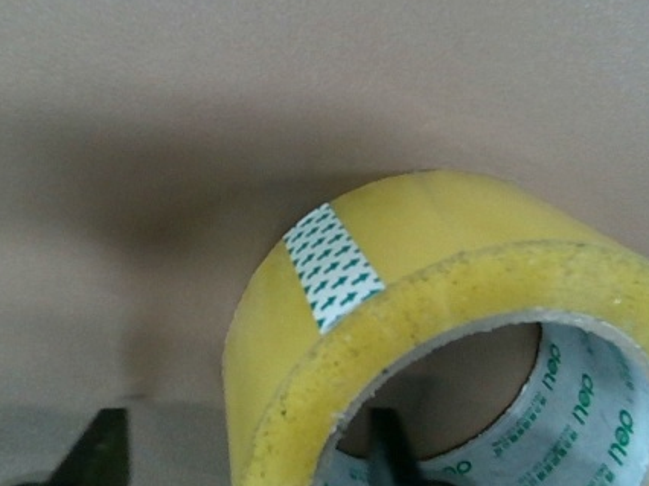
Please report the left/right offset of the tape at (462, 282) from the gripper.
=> right by 4.3 centimetres
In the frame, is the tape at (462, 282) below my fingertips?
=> no
